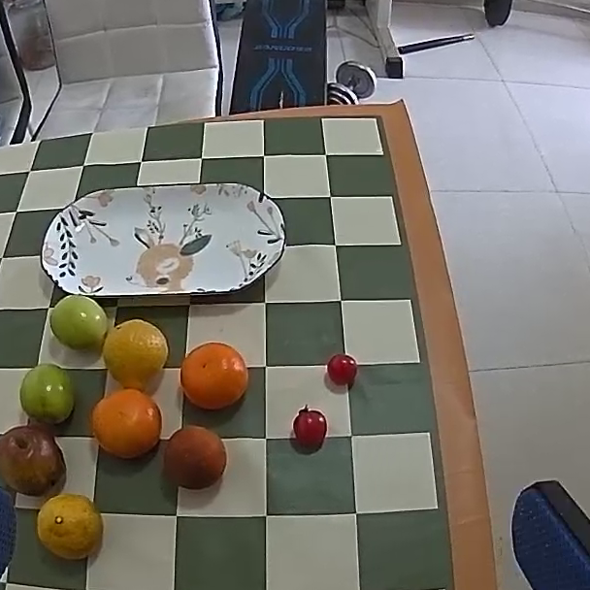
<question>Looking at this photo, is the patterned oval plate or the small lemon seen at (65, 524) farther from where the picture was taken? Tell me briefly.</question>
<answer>The patterned oval plate, by depth.</answer>
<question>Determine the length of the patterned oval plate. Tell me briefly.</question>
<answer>close to 275 mm</answer>
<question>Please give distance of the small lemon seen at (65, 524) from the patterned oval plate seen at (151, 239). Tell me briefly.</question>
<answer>Around 338 mm.</answer>
